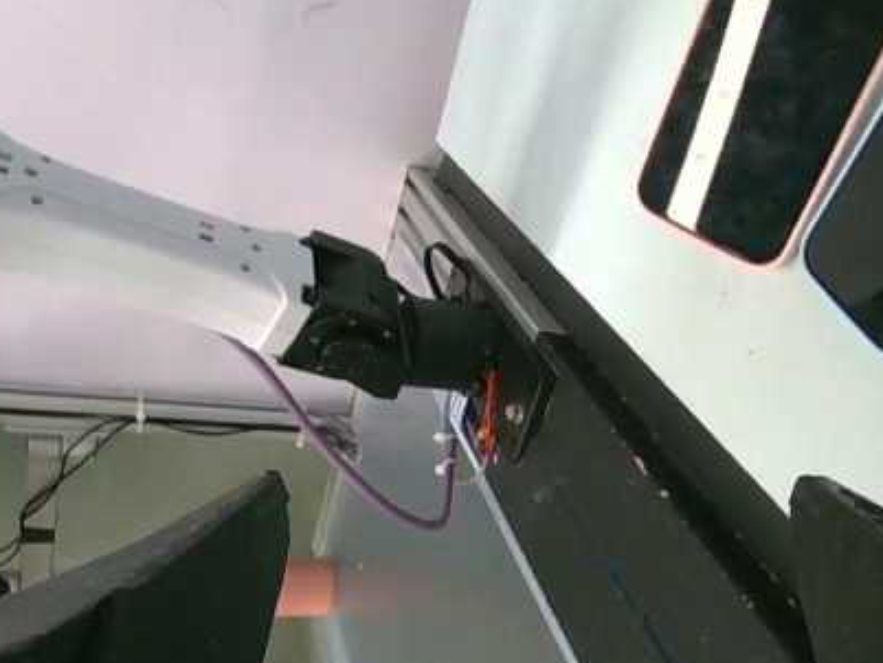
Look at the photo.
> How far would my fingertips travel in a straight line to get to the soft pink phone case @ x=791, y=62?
Approx. 28.1 centimeters
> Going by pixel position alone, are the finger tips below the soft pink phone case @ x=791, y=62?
Yes
